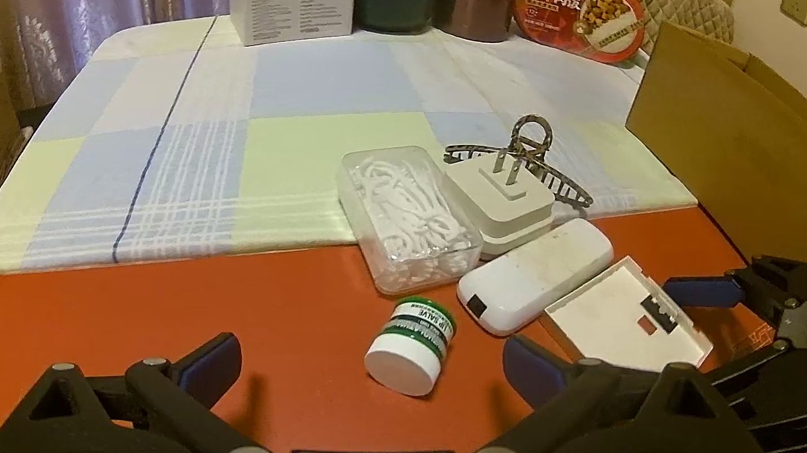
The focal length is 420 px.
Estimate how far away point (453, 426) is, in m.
0.166
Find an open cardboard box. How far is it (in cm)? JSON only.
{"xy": [723, 148], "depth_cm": 26.1}
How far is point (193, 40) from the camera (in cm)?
43.6
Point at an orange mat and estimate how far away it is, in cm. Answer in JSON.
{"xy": [158, 317], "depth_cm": 19.0}
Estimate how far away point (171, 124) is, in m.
0.308
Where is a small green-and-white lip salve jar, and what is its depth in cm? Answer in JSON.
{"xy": [413, 351], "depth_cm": 16.0}
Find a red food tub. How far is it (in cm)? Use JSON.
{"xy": [582, 18], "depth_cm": 49.4}
